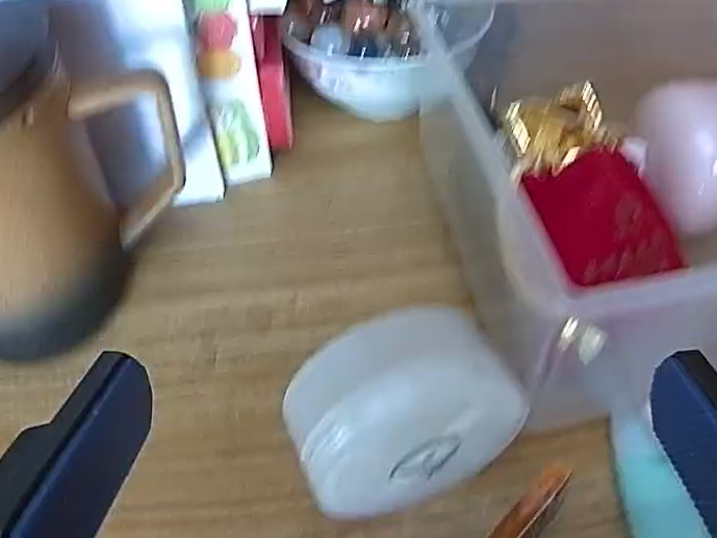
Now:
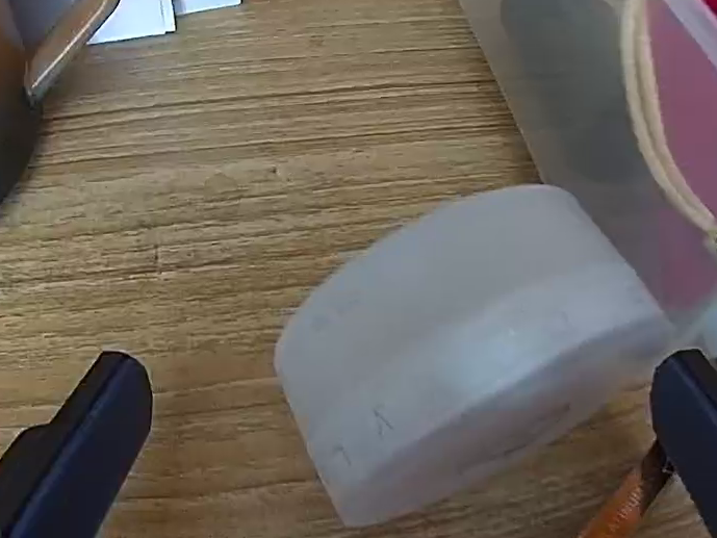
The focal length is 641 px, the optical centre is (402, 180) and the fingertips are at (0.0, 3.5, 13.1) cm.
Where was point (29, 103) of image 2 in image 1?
[124, 251]
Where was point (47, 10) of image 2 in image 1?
[133, 187]
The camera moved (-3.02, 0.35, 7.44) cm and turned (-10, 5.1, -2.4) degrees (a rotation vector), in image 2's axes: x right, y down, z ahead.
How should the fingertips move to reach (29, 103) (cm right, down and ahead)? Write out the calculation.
In image 1: (124, 251)
Lens distortion: too large to triangulate
Depth by eye ≈ 15.3 cm
Right of the camera ≈ -10.2 cm
Down from the camera ≈ -2.1 cm
From the fingertips = (right, down, depth) - fingertips = (-10.2, -2.1, 15.3) - (0.0, 3.5, 13.1) = (-10.2, -5.6, 2.2) cm
Between the fingers? no
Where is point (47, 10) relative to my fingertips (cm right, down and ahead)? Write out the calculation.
In image 1: (133, 187)
Lens distortion: too large to triangulate
Depth by eye ≈ 16.4 cm
Right of the camera ≈ -10.5 cm
Down from the camera ≈ -5.0 cm
From the fingertips = (right, down, depth) - fingertips = (-10.5, -5.0, 16.4) - (0.0, 3.5, 13.1) = (-10.5, -8.5, 3.3) cm
Between the fingers? no
